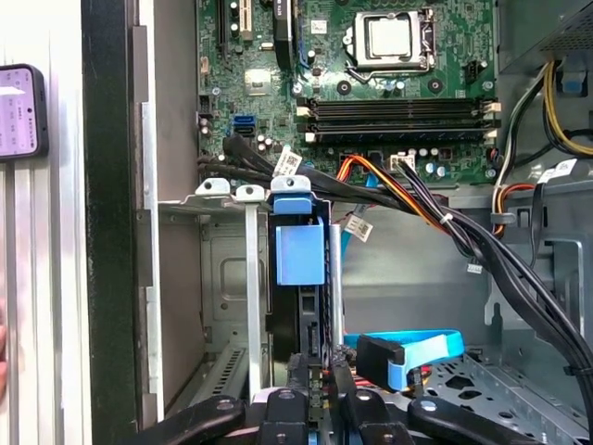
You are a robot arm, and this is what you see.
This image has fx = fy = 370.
**What's the distance from my viewpoint to the disk at x=298, y=252?
(A) 23.6 centimeters
(B) 11.0 centimeters
(C) 16.1 centimeters
(D) 34.5 centimeters**
C

**Could you tell me how far apart the point at x=69, y=399 and the disk at x=298, y=252 really are?
(A) 62.4 centimeters
(B) 14.1 centimeters
(C) 29.7 centimeters**
C

**Say which is more distant from the camera: the point at x=580, y=278 or the metal drive cage at x=222, y=278.
(A) the point at x=580, y=278
(B) the metal drive cage at x=222, y=278**
B

**What's the distance between the point at x=580, y=278 and the metal drive cage at x=222, y=278?
(A) 12.0 centimeters
(B) 25.2 centimeters**
B

**Depth of the point at x=69, y=399 from the viewer?
(A) 129.0 centimeters
(B) 64.6 centimeters
(C) 32.3 centimeters**
C

**Depth of the point at x=353, y=26 from the viewer?
(A) 2.9 centimeters
(B) 29.8 centimeters
(C) 13.7 centimeters
(D) 6.3 centimeters**
B

**Need depth of the point at x=548, y=149 from the camera.
(A) 30.5 centimeters
(B) 61.0 centimeters**
A

